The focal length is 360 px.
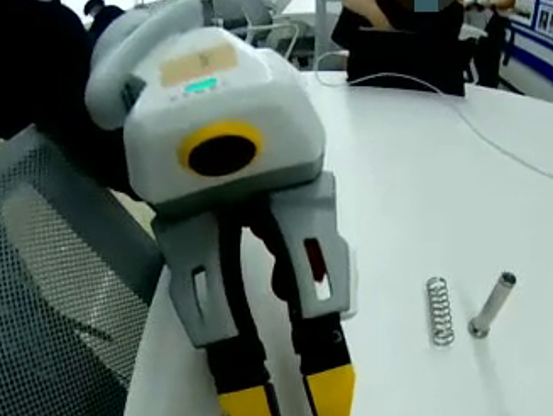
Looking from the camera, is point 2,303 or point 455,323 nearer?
point 2,303

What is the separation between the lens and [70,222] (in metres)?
0.242

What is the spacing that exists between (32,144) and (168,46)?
0.548 ft

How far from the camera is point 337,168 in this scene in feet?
1.292

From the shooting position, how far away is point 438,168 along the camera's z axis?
0.389m

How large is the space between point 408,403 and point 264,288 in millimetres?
133

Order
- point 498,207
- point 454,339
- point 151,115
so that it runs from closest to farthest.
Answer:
point 151,115 → point 454,339 → point 498,207

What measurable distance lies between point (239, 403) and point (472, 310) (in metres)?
0.192

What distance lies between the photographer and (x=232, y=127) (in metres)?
0.106

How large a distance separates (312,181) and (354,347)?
12.4cm

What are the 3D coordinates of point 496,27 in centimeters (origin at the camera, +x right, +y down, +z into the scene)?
(129.2, -124.1, 173.6)

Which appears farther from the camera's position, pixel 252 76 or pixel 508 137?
pixel 508 137

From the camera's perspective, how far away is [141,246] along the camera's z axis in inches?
11.36

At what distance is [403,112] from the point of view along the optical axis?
0.522 metres

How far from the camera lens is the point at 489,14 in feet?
5.663

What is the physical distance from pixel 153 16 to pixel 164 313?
20.8 centimetres

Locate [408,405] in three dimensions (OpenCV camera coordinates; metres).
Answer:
(0.079, 0.116, 0.179)

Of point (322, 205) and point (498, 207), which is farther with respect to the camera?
point (498, 207)

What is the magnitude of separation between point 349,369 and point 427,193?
0.265 meters

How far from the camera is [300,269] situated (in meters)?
0.145

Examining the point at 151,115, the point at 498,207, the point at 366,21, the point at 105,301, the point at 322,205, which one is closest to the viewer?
the point at 151,115

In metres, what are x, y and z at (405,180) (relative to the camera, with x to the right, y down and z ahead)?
(0.137, -0.034, 0.369)

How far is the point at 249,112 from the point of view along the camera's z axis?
0.104 metres
